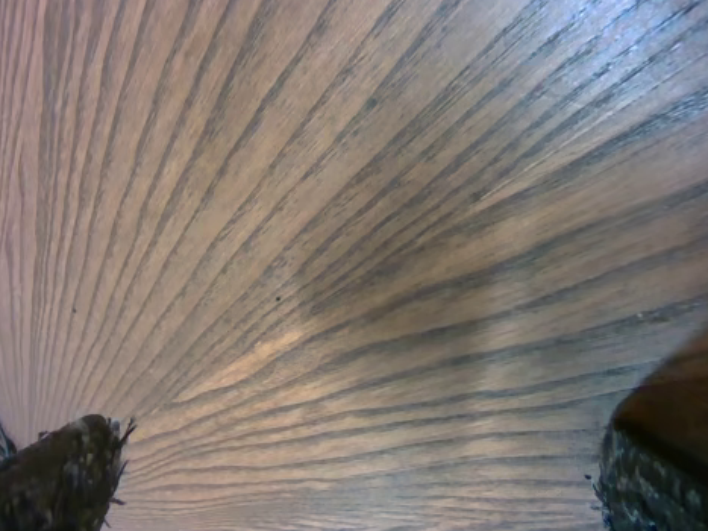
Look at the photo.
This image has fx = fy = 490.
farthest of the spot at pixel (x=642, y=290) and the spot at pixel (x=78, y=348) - The spot at pixel (x=78, y=348).
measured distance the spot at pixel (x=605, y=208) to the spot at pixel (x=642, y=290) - 1.5 centimetres.
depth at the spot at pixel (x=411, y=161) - 9.6 centimetres.
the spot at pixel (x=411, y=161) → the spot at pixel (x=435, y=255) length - 2.0 centimetres.
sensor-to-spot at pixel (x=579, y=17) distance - 6.9 centimetres.
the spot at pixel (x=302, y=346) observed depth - 14.4 centimetres.
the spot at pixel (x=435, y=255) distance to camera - 10.2 centimetres.
